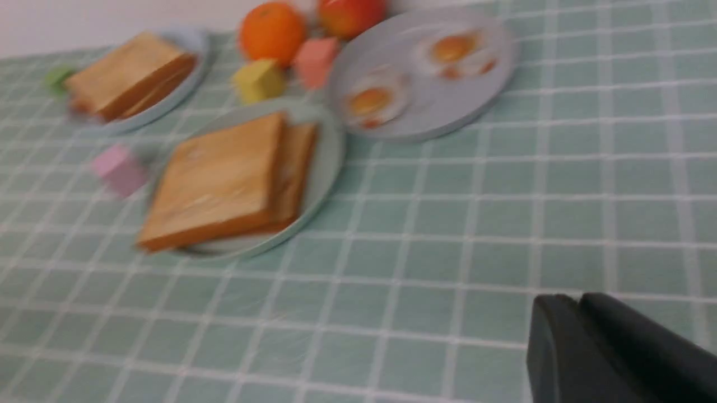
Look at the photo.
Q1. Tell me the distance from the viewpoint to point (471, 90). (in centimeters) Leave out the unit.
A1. 47.3

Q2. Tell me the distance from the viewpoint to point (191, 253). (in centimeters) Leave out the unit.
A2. 43.0

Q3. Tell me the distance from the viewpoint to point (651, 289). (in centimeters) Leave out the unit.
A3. 32.0

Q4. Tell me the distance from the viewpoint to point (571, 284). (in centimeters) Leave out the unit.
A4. 33.6

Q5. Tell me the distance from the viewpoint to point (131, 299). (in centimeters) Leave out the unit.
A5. 42.7

